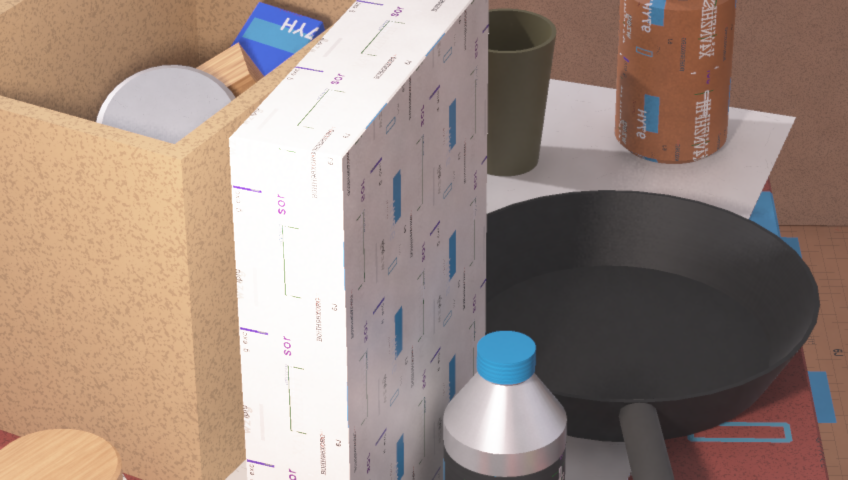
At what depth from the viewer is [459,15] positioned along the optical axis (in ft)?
3.90

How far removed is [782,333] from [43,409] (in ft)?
1.47

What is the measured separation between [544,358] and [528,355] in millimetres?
250

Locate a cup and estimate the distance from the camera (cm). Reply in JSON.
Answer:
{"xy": [517, 88], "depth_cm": 163.1}

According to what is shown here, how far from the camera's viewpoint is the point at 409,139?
115.1 cm

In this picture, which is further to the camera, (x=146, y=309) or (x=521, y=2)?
(x=521, y=2)

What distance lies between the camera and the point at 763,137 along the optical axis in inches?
67.72

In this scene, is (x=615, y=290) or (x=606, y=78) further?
(x=606, y=78)

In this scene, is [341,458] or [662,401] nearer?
[341,458]

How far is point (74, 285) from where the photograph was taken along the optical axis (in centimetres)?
133.1

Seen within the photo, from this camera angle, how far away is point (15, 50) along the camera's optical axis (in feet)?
4.64

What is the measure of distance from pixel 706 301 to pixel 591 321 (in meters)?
0.08

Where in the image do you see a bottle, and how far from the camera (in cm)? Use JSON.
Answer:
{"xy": [504, 418], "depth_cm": 122.8}

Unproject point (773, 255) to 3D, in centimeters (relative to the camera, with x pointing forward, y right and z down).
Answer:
(151.2, 21.9, 1.0)

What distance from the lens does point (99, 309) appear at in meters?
1.33

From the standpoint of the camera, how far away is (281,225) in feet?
3.60

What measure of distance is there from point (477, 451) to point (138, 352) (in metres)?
0.21

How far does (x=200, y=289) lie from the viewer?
129.8 centimetres

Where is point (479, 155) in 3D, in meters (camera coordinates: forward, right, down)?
(1.263, 0.029, -0.044)
